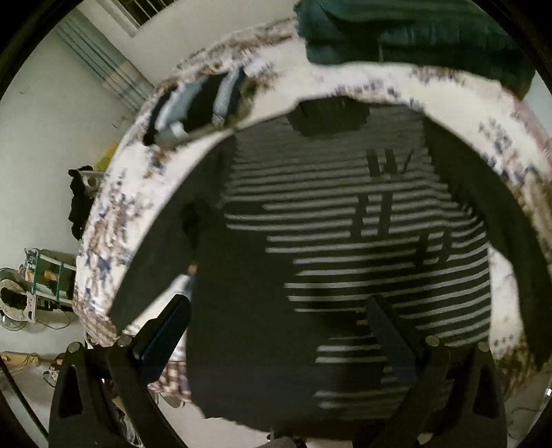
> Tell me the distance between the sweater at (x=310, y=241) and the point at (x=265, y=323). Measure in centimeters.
12.8 centimeters or so.
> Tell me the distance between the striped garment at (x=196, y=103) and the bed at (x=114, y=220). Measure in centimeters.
41.2 centimeters or so.
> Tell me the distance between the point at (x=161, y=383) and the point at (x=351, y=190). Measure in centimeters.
47.8 centimeters or so.
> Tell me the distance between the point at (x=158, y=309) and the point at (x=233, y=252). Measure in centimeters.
19.3 centimeters or so.
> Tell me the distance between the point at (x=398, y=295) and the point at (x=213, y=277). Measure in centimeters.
26.4 centimeters or so.
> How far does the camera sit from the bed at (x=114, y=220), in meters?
About 0.496 meters.
